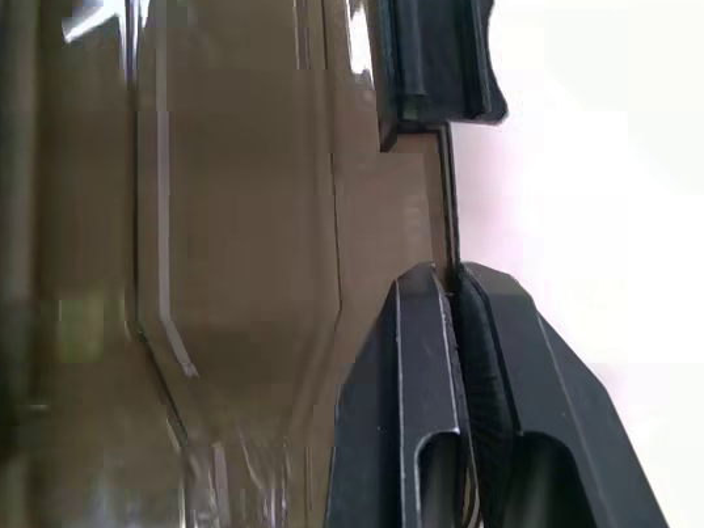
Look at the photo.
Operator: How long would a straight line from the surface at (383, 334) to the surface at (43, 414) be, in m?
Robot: 0.073 m.
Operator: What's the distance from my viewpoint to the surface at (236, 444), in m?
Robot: 0.106 m.
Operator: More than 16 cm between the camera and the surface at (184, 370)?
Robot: No.
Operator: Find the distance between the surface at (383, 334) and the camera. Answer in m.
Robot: 0.073 m.
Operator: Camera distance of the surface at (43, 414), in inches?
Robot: 4.0 in.
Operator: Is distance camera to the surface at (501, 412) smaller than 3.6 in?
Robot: Yes.
